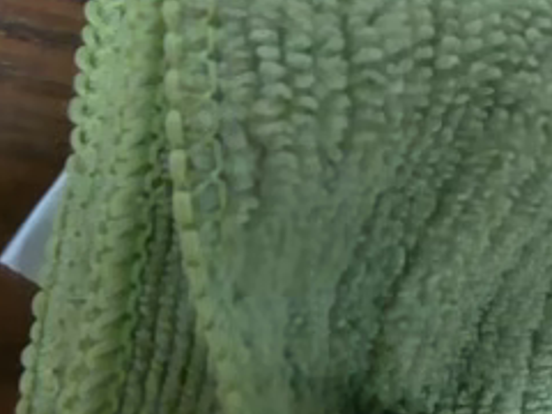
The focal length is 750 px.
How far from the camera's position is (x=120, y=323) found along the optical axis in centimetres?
8.0

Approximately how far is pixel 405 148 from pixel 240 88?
0.77 inches

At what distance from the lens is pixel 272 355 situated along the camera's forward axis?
8.3 centimetres

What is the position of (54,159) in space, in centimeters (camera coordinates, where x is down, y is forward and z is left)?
(-0.5, 8.5, 2.3)

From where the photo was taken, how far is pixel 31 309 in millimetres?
85

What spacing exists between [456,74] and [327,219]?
0.070ft

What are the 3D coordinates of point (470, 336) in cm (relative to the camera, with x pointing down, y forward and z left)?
(1.6, 9.2, -2.4)

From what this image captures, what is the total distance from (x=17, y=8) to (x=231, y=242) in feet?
0.108

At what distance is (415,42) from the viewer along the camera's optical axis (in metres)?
0.078

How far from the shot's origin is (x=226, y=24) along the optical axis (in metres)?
0.074

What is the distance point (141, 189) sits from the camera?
7.8 cm

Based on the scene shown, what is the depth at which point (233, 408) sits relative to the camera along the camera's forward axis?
0.267 ft

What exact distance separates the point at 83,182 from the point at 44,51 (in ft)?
0.050

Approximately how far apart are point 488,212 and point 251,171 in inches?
1.19

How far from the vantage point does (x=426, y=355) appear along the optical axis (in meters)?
0.090

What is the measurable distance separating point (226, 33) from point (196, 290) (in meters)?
0.026

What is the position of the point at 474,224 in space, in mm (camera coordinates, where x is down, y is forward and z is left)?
(2, 88, -24)

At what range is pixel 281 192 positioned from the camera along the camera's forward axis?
0.078 m
